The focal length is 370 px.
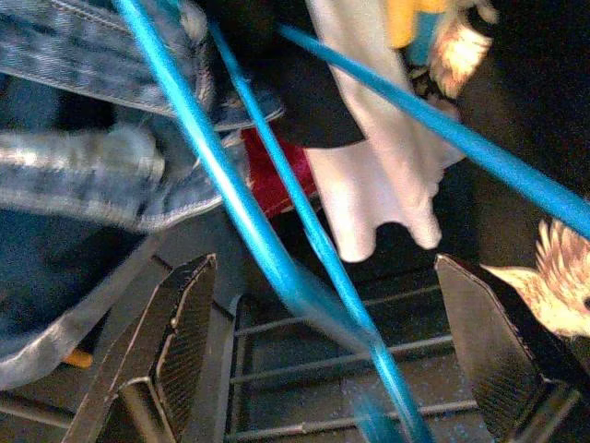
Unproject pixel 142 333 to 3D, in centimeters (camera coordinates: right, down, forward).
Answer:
(-3.1, 2.4, 7.5)

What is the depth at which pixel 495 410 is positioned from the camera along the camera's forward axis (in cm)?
7.9

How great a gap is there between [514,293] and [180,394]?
75mm

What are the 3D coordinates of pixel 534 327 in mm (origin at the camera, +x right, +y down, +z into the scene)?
(48, 22, 74)

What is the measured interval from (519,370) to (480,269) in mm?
28

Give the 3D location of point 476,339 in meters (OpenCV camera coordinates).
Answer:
(0.043, 0.029, 0.088)

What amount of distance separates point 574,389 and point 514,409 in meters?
0.012

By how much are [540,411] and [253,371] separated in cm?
90.6

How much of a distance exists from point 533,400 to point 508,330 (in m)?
0.013

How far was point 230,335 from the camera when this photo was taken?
0.947 meters

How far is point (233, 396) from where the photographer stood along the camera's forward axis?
0.868 metres

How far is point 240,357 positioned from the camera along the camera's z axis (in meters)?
0.920

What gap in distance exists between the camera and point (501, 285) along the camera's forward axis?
0.280 feet

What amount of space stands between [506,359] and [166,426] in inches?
2.67

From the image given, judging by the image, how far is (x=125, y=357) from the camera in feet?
0.229

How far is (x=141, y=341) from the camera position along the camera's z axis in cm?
7.3

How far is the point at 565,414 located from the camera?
68 mm

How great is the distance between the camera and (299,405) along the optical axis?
2.683 ft
